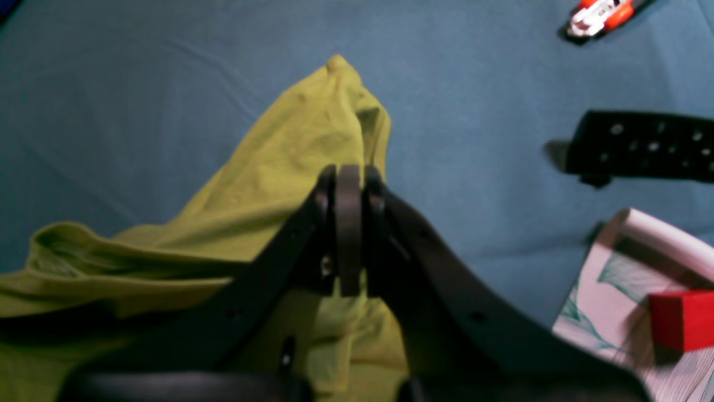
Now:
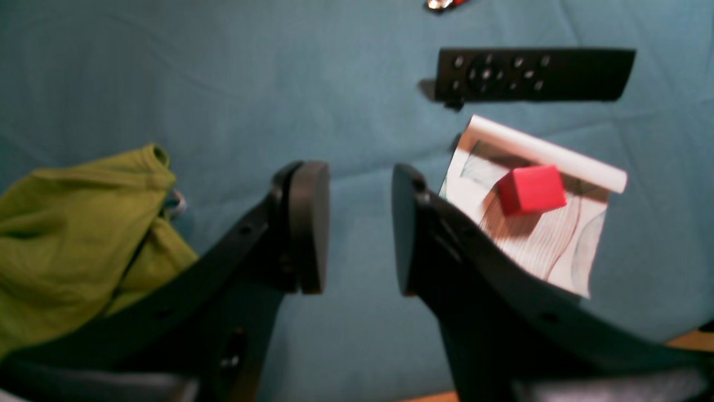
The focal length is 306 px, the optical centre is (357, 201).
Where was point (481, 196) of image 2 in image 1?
[625, 310]
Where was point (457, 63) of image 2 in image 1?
[614, 131]
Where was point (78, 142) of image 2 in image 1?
[160, 202]
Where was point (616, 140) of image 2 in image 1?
out of view
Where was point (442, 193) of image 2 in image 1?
[570, 300]
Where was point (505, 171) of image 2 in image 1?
[661, 279]
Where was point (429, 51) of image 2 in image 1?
[562, 101]
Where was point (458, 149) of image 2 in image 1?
[598, 245]
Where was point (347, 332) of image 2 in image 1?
out of view
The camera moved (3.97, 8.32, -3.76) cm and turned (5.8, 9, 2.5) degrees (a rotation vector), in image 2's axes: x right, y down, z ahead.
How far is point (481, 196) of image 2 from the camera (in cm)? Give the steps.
In image 1: (625, 310)
Lens distortion: small
With the camera's turn undone = (625, 310) rotated by (-5.8, -9, -2.5) degrees = (562, 321)
Disparity in y = 321 - 196 = 125 px
Pixels from centre = 321 - 201 = 120 px
Depth = (focal length × move down - pixels from centre × move ahead) / disparity = (306 × 8.32 - 120 × (-3.76)) / 125 = (2545.92 - (-451.2)) / 125 = 2997.12 / 125 = 24.0 cm
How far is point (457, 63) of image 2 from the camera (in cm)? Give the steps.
In image 1: (614, 131)
Lens distortion: small
With the camera's turn undone = (614, 131) rotated by (-5.8, -9, -2.5) degrees = (535, 160)
Disparity in y = 160 - 63 = 97 px
Pixels from centre = 160 - 201 = -41 px
Depth = (focal length × move down - pixels from centre × move ahead) / disparity = (306 × 8.32 - (-41) × (-3.76)) / 97 = (2545.92 - 154.16) / 97 = 2391.76 / 97 = 24.7 cm
